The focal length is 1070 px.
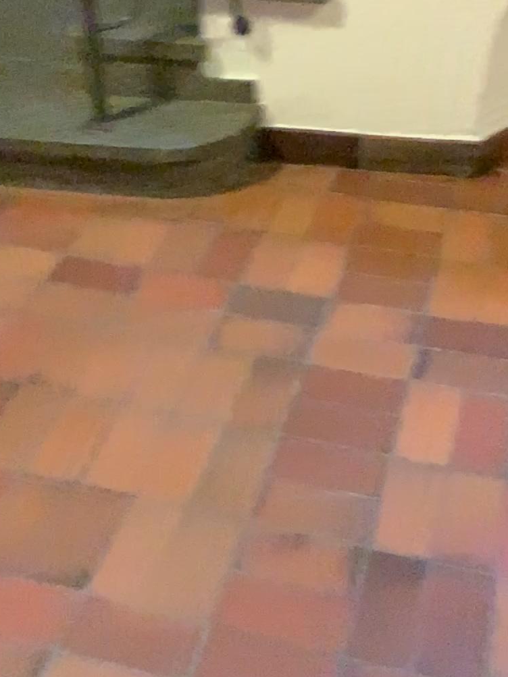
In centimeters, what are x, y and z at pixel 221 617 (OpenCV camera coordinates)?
(-5, 42, 166)

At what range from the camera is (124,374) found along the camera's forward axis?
6.86 feet

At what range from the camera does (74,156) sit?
2.54 meters

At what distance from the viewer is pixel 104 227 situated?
247 cm

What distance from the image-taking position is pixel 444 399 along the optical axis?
2.01 meters

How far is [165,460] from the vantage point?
1.92 m

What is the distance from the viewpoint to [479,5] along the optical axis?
2340 mm

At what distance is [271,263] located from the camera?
7.71ft

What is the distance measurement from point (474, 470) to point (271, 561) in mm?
396

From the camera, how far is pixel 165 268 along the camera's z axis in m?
2.35

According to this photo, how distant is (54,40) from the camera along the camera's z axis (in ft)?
9.45

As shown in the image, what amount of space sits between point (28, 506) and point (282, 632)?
0.49 metres

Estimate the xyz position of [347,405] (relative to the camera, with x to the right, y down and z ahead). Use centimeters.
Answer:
(17, 12, 201)

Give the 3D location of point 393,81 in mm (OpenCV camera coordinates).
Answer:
(333, -614, 2515)
